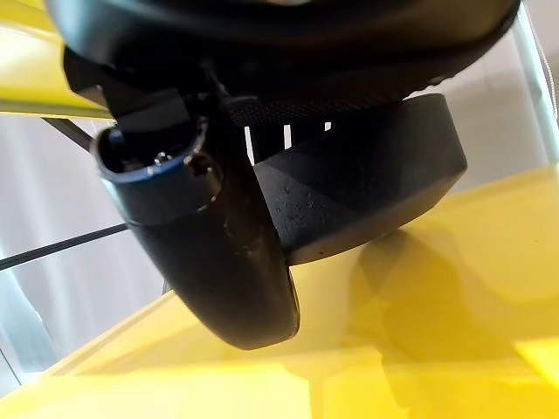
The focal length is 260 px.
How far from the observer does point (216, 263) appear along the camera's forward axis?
0.203 feet

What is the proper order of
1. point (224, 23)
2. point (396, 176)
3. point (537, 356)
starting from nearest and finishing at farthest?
point (224, 23), point (396, 176), point (537, 356)

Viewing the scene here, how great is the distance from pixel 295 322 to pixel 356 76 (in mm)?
69

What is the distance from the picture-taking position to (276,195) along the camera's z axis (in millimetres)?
100

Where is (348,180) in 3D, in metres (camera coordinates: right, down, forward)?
(0.021, -0.012, 0.081)

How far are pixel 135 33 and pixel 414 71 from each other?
0.163ft

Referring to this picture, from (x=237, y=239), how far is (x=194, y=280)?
0.62 inches

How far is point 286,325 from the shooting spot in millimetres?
80

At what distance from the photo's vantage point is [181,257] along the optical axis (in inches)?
2.38

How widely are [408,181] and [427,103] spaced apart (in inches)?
0.98

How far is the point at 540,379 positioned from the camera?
0.098 m

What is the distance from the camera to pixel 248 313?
7.3 centimetres

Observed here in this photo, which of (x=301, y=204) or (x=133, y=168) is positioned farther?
(x=301, y=204)

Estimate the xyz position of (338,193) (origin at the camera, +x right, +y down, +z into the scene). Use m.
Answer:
(0.018, -0.008, 0.081)

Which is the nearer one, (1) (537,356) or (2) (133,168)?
(2) (133,168)

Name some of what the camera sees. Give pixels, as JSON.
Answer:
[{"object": "yellow shelf", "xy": [454, 332]}]

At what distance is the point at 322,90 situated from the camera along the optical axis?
2.07 inches

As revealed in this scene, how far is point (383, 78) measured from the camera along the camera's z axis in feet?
0.168
